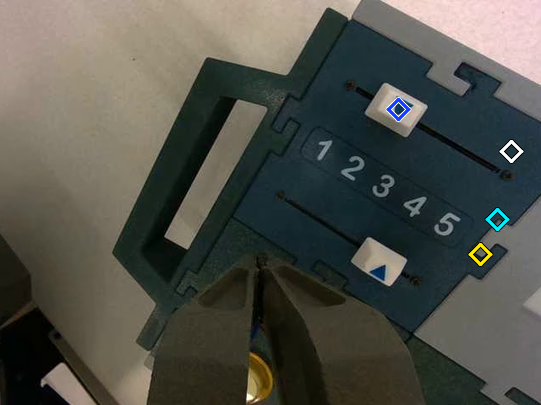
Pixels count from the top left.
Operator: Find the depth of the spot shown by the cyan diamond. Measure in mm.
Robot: 154
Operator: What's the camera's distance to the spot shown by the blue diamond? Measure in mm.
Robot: 138
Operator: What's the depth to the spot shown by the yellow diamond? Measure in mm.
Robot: 158
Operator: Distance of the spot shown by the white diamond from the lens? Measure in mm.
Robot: 149
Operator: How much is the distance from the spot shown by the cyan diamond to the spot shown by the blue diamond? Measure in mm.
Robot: 63
